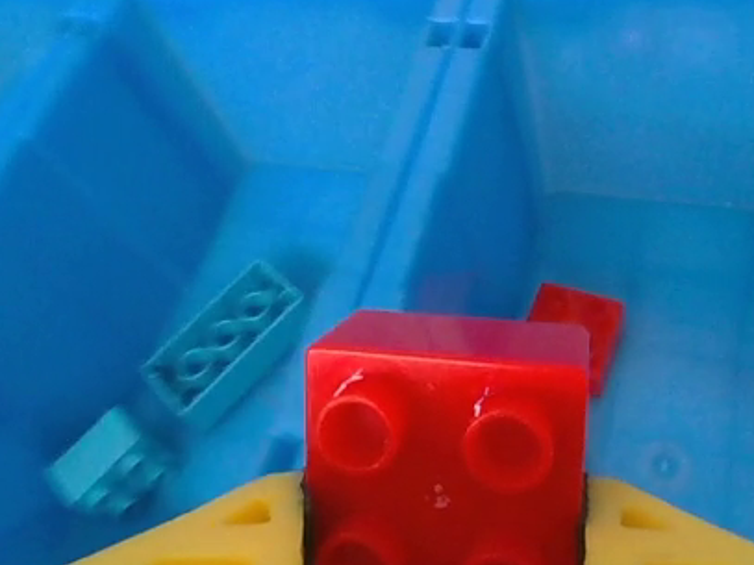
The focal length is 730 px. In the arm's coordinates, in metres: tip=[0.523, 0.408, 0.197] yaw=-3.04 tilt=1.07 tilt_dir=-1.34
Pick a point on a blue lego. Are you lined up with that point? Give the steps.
Blue lego: pixel (113, 465)
Where the gripper would land if lowered straight down: (444, 521)
Gap right in the image: about -0.149 m
Gap up in the image: about 0.057 m
Image right, in the arm's axes = (cos(yaw), sin(yaw)) = (cos(-3.04), sin(-3.04)) = (-0.995, -0.101)
Image up, in the arm's axes = (-sin(yaw), cos(yaw)) = (0.101, -0.995)
Move = gap right * image right + gap up * image up = -0.149 * (-0.995, -0.101) + 0.057 * (0.101, -0.995) = (0.154, -0.042) m
Target = tip + move = (0.523, 0.408) + (0.154, -0.042) = (0.677, 0.366) m
Distance to move = sqrt(0.154^2 + (-0.042)^2) = 0.160 m
Lined up (within 0.02 m)? 0.160 >= 0.02, so no
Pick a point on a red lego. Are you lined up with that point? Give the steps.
Red lego: pixel (443, 419)
Where the gripper would land if lowered straight down: (444, 521)
Gap right in the image: about 0.004 m
Gap up in the image: about 0.007 m
Image right, in the arm's axes = (cos(yaw), sin(yaw)) = (cos(-3.04), sin(-3.04)) = (-0.995, -0.101)
Image up, in the arm's axes = (-sin(yaw), cos(yaw)) = (0.101, -0.995)
Move = gap right * image right + gap up * image up = 0.004 * (-0.995, -0.101) + 0.007 * (0.101, -0.995) = (-0.003, -0.007) m
Target = tip + move = (0.523, 0.408) + (-0.003, -0.007) = (0.520, 0.401) m
Distance to move = sqrt((-0.003)^2 + (-0.007)^2) = 0.008 m
Lined up (within 0.02 m)? 0.008 < 0.02, so yes
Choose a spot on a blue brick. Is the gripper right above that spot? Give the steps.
Blue brick: pixel (201, 373)
Where the gripper would land if lowered straight down: (444, 521)
Gap right in the image: about -0.125 m
Gap up in the image: about 0.095 m
Image right, in the arm's axes = (cos(yaw), sin(yaw)) = (cos(-3.04), sin(-3.04)) = (-0.995, -0.101)
Image up, in the arm's axes = (-sin(yaw), cos(yaw)) = (0.101, -0.995)
Move = gap right * image right + gap up * image up = -0.125 * (-0.995, -0.101) + 0.095 * (0.101, -0.995) = (0.134, -0.082) m
Target = tip + move = (0.523, 0.408) + (0.134, -0.082) = (0.657, 0.326) m
Distance to move = sqrt(0.134^2 + (-0.082)^2) = 0.157 m
Lined up (within 0.02 m)? 0.157 >= 0.02, so no
